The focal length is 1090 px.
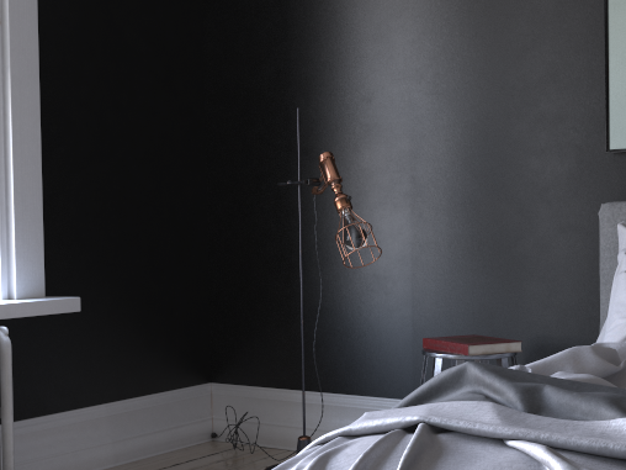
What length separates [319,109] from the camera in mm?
5849

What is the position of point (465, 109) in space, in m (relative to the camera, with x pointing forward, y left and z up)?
(5.39, -0.74, 0.61)

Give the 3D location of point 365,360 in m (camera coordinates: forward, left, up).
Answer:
(5.72, -0.27, -0.66)

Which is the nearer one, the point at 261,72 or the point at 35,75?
the point at 35,75

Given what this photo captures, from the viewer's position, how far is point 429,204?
5.50 metres

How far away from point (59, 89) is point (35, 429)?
5.45 feet

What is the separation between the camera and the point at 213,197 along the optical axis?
6255 mm

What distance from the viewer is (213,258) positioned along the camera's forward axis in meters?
6.26

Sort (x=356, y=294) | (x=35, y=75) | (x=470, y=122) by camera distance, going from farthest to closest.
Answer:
(x=356, y=294)
(x=470, y=122)
(x=35, y=75)

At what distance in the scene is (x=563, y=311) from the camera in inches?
202

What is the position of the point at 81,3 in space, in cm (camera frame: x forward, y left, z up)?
(547, 116, 116)

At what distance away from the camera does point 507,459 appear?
2.60m

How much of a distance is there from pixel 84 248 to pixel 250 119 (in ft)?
4.11

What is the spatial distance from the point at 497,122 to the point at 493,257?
64 centimetres

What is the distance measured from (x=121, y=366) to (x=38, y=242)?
3.16 ft

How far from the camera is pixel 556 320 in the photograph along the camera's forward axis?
5.15 meters

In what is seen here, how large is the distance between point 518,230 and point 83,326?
219 cm

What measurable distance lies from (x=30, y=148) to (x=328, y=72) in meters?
1.68

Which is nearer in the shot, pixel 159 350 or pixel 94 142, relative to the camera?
pixel 94 142

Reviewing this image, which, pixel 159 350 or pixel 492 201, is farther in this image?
pixel 159 350

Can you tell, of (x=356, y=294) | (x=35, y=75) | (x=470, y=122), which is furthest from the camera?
(x=356, y=294)

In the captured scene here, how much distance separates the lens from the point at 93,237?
551 centimetres

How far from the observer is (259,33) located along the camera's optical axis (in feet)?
19.9
